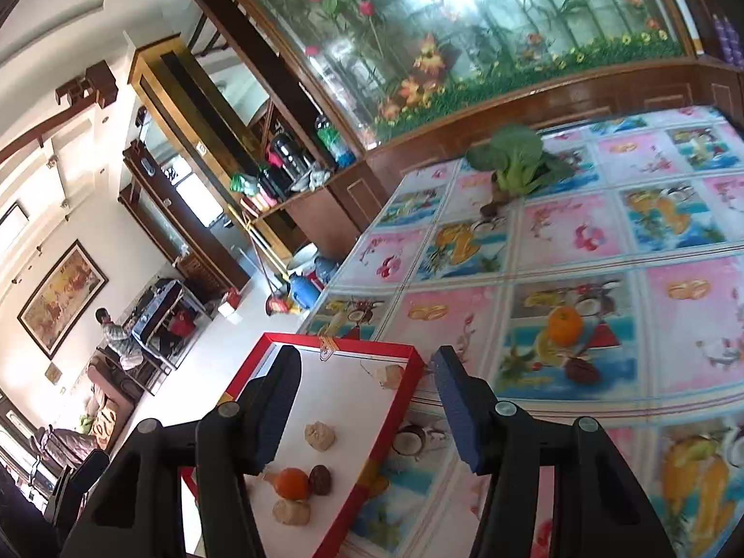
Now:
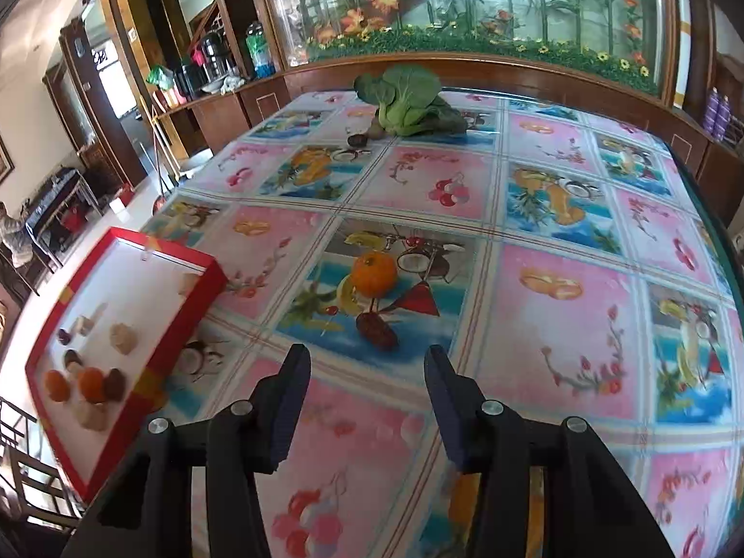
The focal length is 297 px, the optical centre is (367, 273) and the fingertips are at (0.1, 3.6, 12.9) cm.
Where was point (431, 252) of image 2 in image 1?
[597, 294]
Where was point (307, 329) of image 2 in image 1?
[520, 388]
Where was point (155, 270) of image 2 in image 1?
[337, 368]
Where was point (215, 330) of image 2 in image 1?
[427, 410]
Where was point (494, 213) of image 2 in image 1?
[629, 244]
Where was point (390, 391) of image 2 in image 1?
[605, 415]
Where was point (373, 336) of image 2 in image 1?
[580, 376]
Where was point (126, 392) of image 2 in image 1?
[339, 485]
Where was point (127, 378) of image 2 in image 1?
[334, 472]
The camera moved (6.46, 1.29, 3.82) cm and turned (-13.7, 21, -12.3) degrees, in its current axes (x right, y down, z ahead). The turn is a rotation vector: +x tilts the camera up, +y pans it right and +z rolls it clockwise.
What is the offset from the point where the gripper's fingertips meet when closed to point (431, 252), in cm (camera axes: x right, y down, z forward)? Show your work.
Match in image 1: (597, 294)
Lens distortion: too large to triangulate
Estimated depth ≈ 22.6 cm
Right of the camera ≈ 5.0 cm
Down from the camera ≈ -1.7 cm
Offset = (right, down, depth) − fingertips = (5.0, -1.7, 22.6) − (0.1, 3.6, 12.9) = (4.9, -5.3, 9.7) cm
If I closed now, would that point be between the fingertips? no
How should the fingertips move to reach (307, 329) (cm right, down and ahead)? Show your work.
Match in image 1: (520, 388)
Lens distortion: too large to triangulate
Estimated depth ≈ 20.0 cm
Right of the camera = (x − centre x) × depth ÷ focal length = (307 − 367) × 20.0 ÷ 297 = -4.0 cm
Down from the camera = (y − centre y) × depth ÷ focal length = (329 − 273) × 20.0 ÷ 297 = 3.8 cm
Offset = (right, down, depth) − fingertips = (-4.0, 3.8, 20.0) − (0.1, 3.6, 12.9) = (-4.1, 0.2, 7.1) cm
If I closed now, would that point be between the fingertips? no
